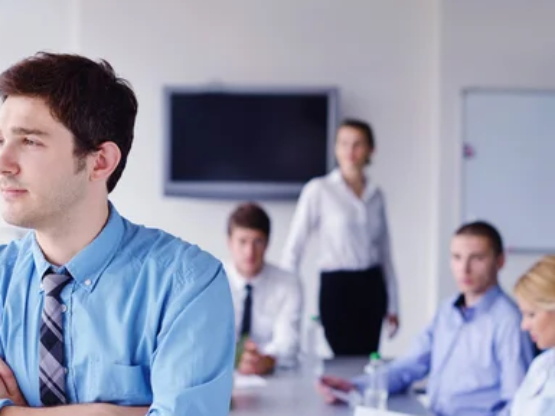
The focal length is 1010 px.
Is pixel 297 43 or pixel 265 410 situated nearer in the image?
pixel 265 410

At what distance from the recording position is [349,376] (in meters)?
3.79

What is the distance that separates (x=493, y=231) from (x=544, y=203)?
2.67 metres

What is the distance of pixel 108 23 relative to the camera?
6263mm

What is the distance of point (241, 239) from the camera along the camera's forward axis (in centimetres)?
419

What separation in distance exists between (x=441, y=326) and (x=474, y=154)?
8.72ft

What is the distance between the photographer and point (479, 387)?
3.55m

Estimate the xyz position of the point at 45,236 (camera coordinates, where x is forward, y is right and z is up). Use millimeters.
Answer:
(1581, -367, -45)

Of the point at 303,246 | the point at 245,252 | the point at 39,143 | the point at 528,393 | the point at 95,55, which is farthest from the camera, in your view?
the point at 95,55

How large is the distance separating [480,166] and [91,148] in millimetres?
4947

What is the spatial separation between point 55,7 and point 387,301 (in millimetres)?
2826

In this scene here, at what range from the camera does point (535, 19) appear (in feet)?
20.6

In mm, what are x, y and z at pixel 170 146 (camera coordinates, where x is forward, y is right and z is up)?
(6225, -659, 383)

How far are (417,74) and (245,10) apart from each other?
114cm

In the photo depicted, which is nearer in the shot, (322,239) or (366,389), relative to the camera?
(366,389)

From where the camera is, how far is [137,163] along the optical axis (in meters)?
6.35

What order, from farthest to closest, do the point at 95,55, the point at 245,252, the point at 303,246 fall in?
the point at 95,55 > the point at 303,246 > the point at 245,252

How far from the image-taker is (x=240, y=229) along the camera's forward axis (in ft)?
13.7

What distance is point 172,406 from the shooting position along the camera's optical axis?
4.78ft

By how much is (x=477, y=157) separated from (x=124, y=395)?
4.96 metres

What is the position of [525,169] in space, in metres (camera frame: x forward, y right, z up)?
(6.23, 1.50, 0.24)

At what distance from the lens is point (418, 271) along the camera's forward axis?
6461mm

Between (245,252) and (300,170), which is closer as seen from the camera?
(245,252)
